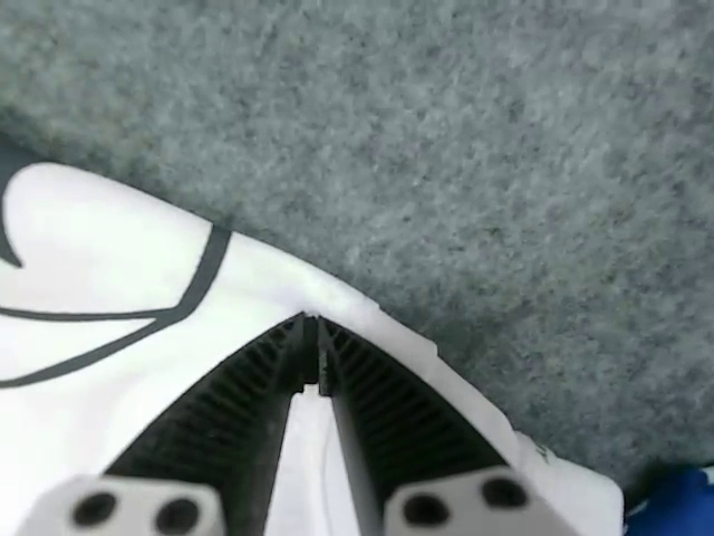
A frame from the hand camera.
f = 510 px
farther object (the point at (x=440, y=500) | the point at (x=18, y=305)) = point at (x=18, y=305)
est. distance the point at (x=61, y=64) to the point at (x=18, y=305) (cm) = 5.4
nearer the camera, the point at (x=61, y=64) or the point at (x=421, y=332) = point at (x=61, y=64)
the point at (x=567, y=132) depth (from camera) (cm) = 10.4
